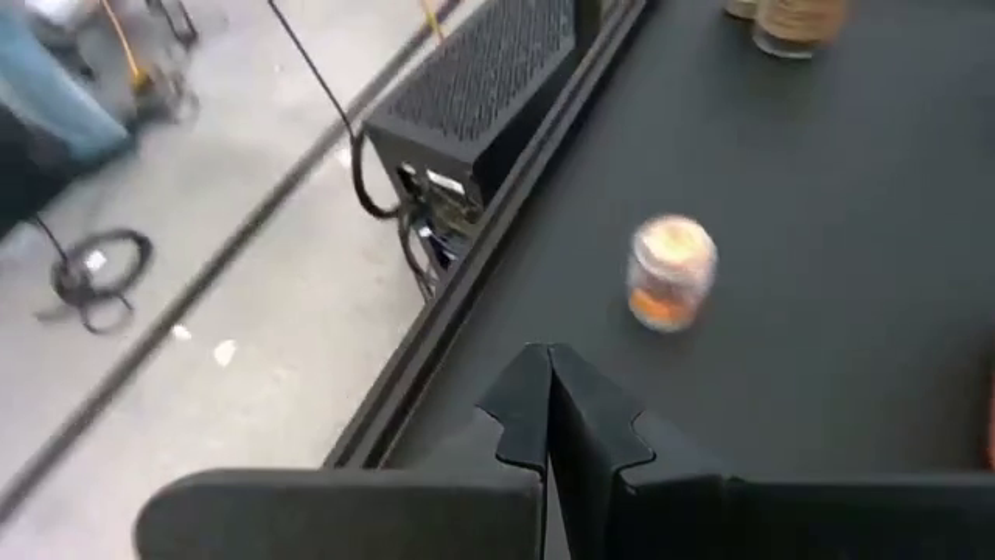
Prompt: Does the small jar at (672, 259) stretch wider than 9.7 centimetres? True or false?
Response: False.

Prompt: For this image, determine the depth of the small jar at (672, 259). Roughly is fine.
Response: Around 0.25 metres.

